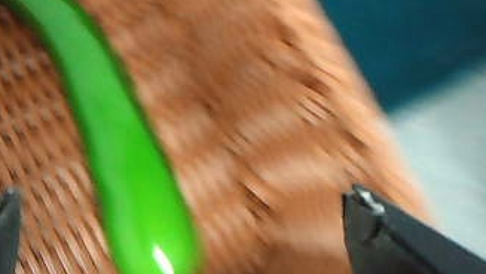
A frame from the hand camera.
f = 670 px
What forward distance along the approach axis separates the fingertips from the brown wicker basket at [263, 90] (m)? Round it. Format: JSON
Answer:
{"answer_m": 0.11}
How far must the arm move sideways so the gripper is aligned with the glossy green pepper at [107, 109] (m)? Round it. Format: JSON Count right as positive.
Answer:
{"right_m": -0.03}
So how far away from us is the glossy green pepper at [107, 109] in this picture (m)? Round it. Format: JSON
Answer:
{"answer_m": 0.23}
